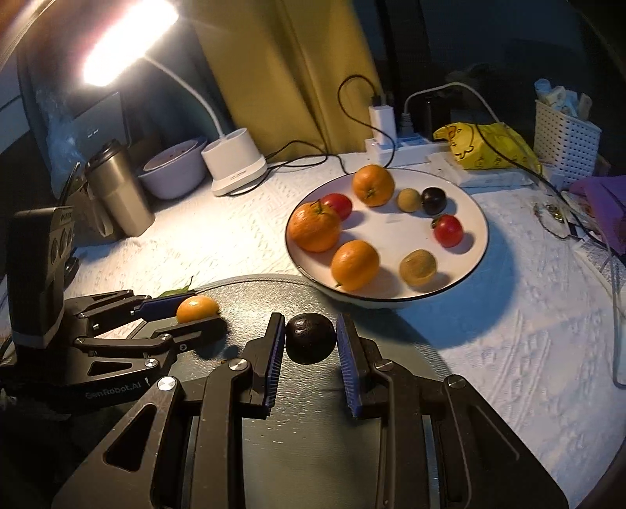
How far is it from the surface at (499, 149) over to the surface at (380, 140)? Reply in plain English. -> Straight-line distance, the surface at (499, 149) to the surface at (380, 140): 177 mm.
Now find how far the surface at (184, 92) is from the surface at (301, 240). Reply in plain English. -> The real-world distance between the surface at (301, 240) and the surface at (184, 92) is approximately 371 mm.
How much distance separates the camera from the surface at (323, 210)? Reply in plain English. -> From the lens, the surface at (323, 210) is about 198 mm away.
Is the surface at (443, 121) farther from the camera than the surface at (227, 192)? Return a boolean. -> False
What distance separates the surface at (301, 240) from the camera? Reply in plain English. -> The surface at (301, 240) lies at roughly 196 mm from the camera.
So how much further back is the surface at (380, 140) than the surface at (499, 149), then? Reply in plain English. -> Along the optical axis, the surface at (380, 140) lies beyond the surface at (499, 149) by 120 mm.
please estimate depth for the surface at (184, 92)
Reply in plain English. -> The surface at (184, 92) has a depth from the camera of 313 mm.
